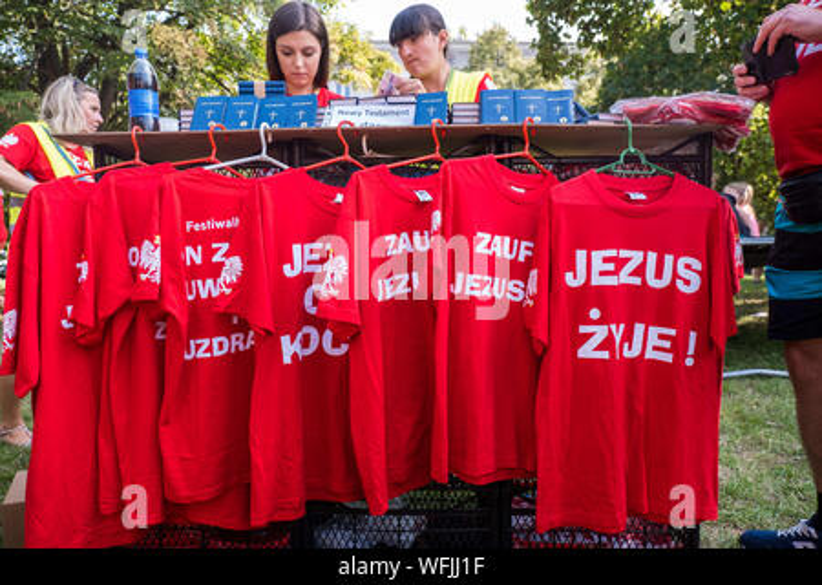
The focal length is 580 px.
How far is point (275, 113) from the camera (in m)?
2.377
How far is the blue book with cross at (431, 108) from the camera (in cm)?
227.8
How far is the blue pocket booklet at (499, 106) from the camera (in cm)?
226.6
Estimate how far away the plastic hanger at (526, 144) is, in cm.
215.0
